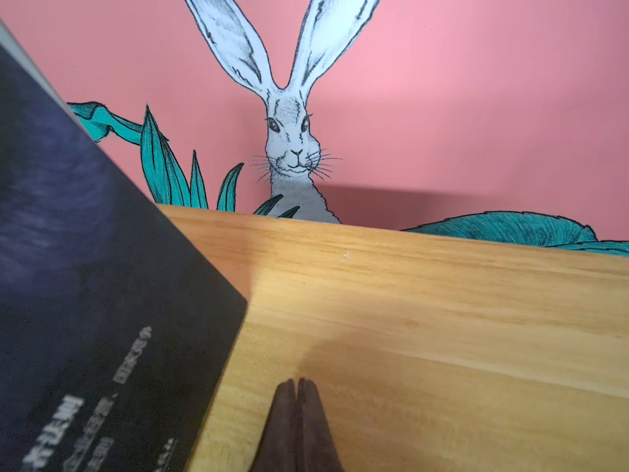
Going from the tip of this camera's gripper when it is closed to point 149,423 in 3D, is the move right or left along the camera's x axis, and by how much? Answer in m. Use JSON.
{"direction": "left", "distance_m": 0.041}

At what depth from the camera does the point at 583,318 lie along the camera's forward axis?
112 millimetres

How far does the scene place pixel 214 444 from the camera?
0.091 metres

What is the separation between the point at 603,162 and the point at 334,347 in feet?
1.052

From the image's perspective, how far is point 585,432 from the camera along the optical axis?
3.61 inches

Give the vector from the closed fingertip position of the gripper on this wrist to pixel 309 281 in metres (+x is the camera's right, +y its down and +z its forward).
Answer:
(0.006, -0.033, 0.033)

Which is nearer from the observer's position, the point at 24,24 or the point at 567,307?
the point at 567,307

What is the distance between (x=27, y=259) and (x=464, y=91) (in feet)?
0.954

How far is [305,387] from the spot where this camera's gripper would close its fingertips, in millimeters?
13

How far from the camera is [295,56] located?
235mm

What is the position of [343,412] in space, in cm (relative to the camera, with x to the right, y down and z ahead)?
(1.0, 6.0, 9.6)

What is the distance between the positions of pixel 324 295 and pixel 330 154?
0.214 m

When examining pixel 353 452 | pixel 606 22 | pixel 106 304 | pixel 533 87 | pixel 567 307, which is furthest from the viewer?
pixel 533 87

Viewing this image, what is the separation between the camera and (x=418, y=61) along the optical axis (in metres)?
0.228

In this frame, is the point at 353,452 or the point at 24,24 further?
the point at 24,24

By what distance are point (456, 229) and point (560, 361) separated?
0.906 feet

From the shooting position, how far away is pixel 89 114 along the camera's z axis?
11.96 inches

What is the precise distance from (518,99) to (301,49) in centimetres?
18.5

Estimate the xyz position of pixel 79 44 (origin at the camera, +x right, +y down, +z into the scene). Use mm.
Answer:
(-231, -176, 247)

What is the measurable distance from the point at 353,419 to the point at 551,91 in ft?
0.917

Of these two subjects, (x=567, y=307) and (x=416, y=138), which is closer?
(x=567, y=307)

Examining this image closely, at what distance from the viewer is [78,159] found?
5.8cm

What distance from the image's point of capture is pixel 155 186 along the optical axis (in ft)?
1.254

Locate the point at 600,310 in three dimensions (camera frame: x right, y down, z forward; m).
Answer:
(0.113, 0.028, 0.114)

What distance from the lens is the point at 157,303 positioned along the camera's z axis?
0.251ft

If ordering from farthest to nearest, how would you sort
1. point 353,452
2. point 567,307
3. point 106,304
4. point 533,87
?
1. point 533,87
2. point 567,307
3. point 353,452
4. point 106,304

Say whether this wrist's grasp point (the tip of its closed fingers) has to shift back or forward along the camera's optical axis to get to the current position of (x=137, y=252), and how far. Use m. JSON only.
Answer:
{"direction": "back", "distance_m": 0.022}
